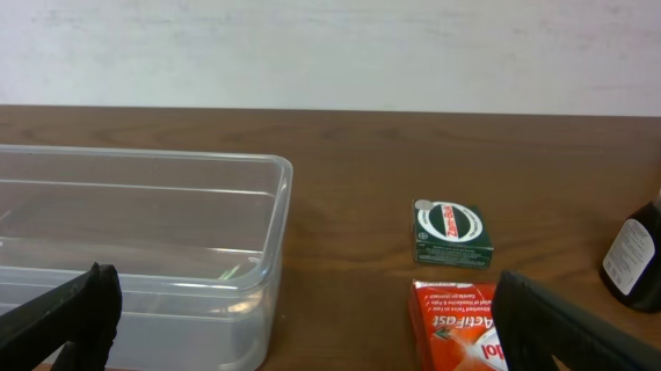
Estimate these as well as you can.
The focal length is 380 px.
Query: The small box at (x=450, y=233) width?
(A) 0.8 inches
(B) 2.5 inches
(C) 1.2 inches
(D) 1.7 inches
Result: B
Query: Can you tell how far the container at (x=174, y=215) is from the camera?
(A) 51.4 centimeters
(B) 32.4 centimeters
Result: B
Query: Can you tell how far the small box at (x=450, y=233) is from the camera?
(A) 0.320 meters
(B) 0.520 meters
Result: A
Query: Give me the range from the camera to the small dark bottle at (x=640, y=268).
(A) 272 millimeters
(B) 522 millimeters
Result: A
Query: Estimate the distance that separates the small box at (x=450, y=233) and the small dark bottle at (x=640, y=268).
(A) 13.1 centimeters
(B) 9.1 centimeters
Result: A
